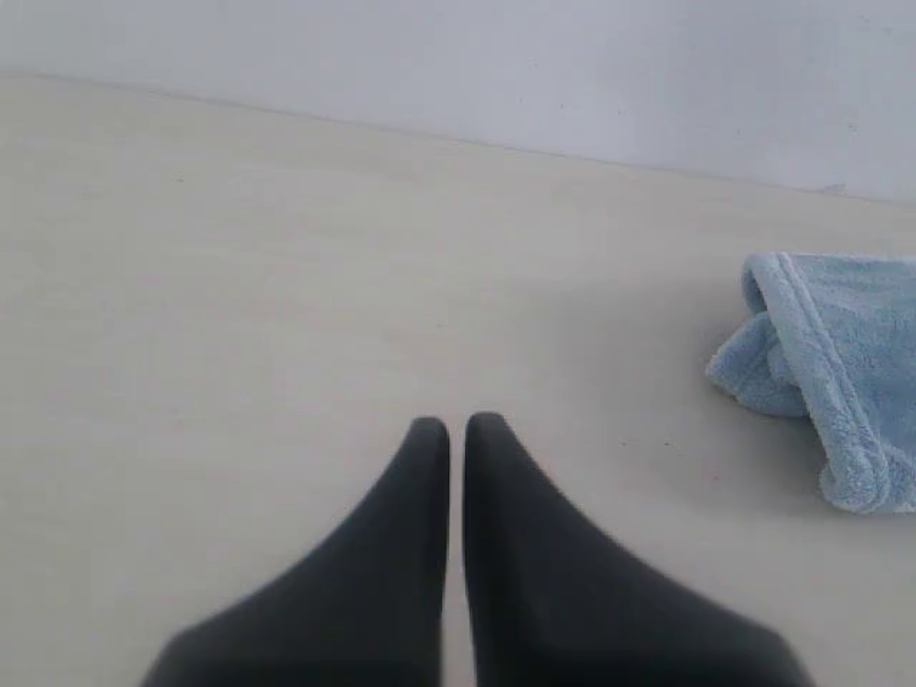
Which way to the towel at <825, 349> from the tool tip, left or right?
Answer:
Right.
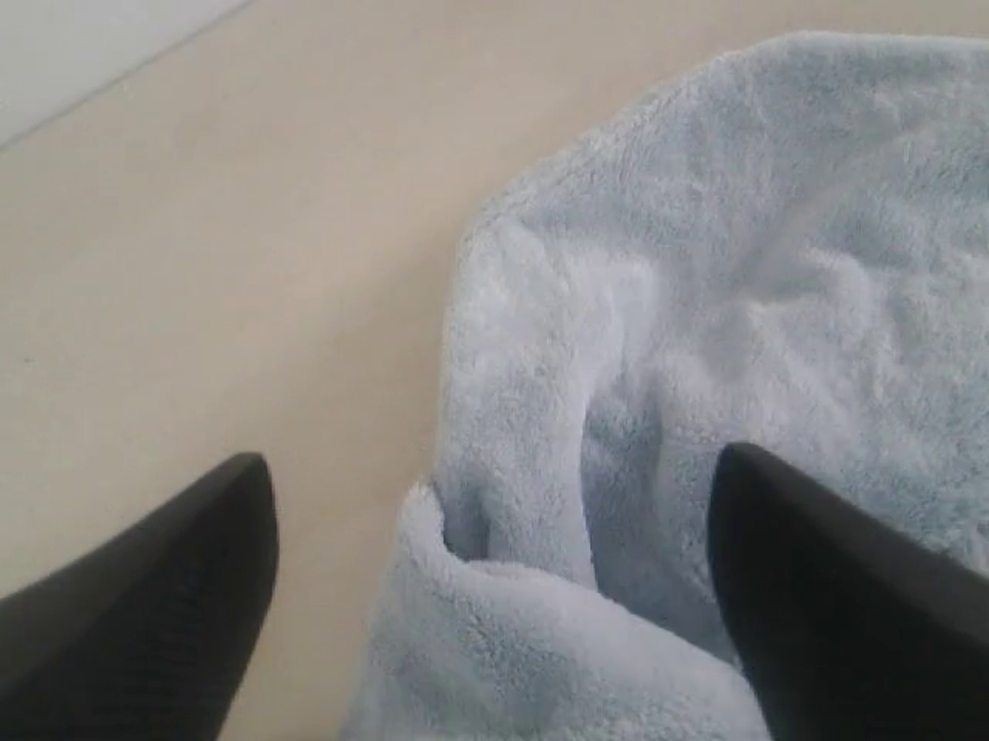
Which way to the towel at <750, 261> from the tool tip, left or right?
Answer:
Right.
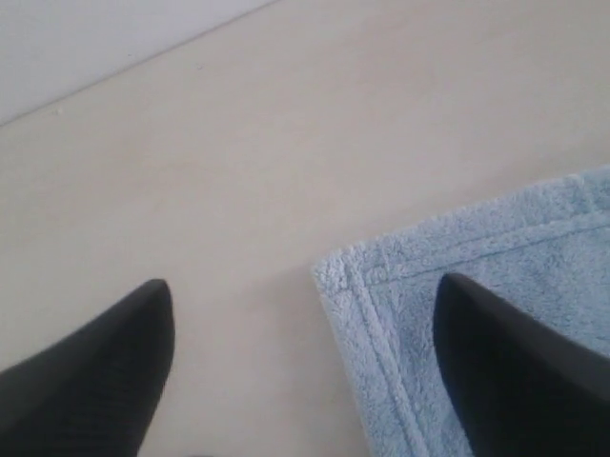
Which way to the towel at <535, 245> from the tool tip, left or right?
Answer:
Right.
